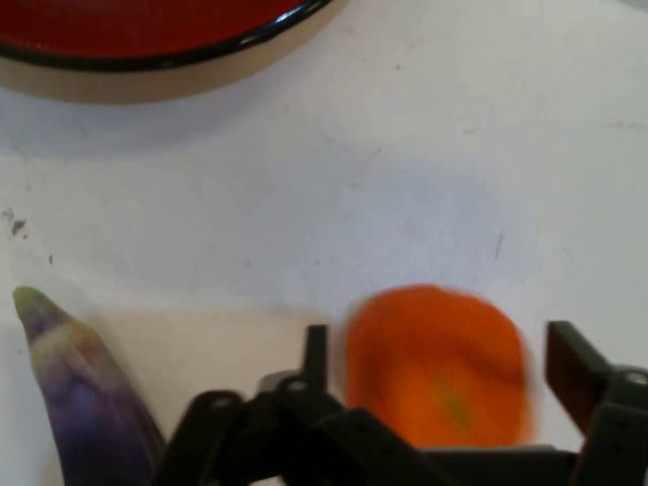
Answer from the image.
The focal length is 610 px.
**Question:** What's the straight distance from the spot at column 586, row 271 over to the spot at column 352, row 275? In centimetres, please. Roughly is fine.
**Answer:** Around 9 cm.

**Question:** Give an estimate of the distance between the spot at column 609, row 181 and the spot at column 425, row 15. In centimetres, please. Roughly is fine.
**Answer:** Approximately 10 cm.

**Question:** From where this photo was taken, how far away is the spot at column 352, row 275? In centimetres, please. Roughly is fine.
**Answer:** I'd estimate 24 cm.

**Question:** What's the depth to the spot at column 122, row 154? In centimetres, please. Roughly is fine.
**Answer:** Maybe 24 cm.

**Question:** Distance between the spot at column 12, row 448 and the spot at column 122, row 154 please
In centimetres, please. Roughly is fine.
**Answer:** I get 12 cm.

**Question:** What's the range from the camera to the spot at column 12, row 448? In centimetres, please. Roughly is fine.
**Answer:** Around 23 cm.

